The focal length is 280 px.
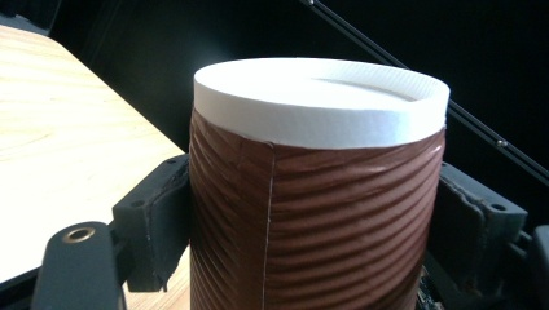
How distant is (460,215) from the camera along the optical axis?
0.235ft

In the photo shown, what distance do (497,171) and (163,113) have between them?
1.321 meters

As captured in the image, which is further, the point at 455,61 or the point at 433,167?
the point at 455,61

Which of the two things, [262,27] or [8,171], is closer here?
[8,171]

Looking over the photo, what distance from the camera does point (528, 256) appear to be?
2.39 inches

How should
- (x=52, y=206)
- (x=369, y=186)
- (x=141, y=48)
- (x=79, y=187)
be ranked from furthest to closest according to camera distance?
(x=141, y=48) > (x=79, y=187) > (x=52, y=206) > (x=369, y=186)

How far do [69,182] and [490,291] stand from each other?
316mm

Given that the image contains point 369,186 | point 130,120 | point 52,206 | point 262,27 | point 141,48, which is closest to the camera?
point 369,186

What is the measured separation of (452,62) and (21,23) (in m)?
2.240

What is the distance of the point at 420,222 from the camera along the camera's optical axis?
0.067 m

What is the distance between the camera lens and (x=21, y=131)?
0.913ft

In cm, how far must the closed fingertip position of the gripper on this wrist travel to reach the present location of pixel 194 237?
5.0

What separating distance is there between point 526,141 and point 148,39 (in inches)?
57.80

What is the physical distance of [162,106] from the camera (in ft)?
4.134

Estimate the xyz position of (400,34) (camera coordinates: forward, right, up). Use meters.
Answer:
(0.963, 0.435, 0.419)

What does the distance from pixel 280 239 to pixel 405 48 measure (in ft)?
3.564

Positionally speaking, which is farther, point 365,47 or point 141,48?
point 141,48

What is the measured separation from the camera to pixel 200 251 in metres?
0.076

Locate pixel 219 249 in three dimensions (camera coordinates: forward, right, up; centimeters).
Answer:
(6.7, -1.3, -2.3)

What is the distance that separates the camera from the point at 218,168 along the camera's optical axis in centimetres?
6.2

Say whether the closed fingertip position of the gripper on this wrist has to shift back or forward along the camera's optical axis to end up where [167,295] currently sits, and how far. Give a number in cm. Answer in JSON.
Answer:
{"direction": "forward", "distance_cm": 12.4}

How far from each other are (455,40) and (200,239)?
43.80 inches

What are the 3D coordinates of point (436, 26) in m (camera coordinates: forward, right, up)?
(0.923, 0.537, 0.428)

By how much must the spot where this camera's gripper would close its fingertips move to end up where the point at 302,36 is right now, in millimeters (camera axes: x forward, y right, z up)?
(945, 95, 456)

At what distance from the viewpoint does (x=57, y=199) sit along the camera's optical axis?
0.243 meters

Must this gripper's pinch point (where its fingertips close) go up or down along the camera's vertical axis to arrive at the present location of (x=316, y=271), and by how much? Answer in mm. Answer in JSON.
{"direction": "down", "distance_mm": 18}

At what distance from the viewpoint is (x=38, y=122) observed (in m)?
0.303
